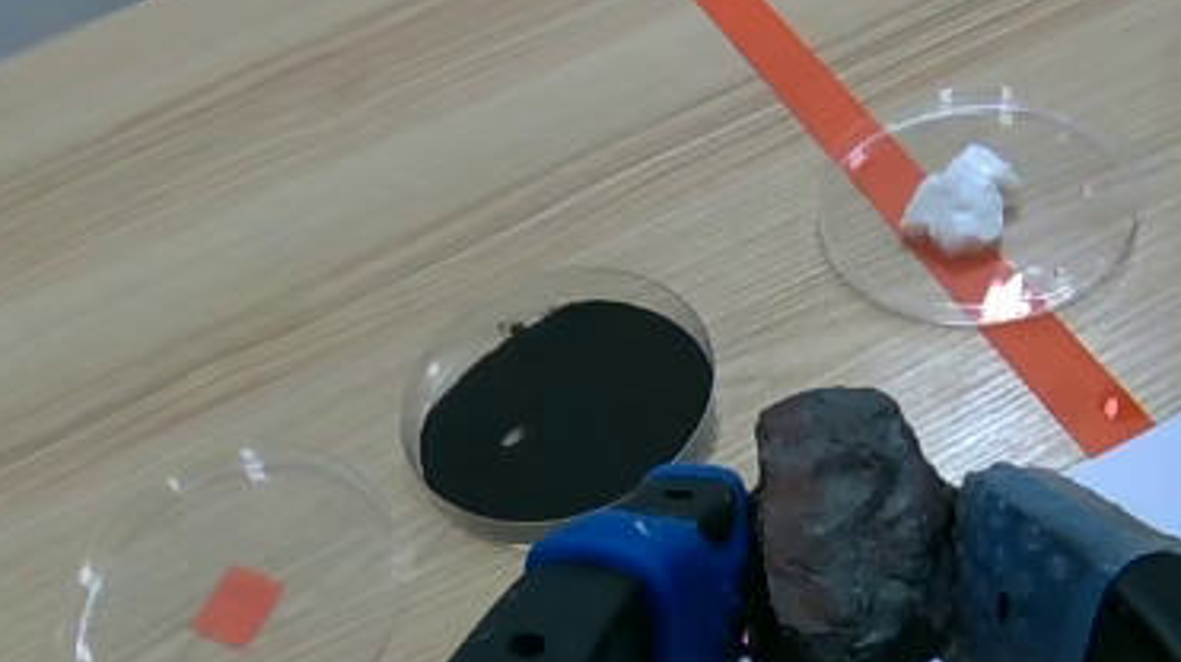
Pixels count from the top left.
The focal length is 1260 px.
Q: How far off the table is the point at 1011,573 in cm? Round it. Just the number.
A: 16
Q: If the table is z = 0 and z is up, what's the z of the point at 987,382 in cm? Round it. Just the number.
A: 0
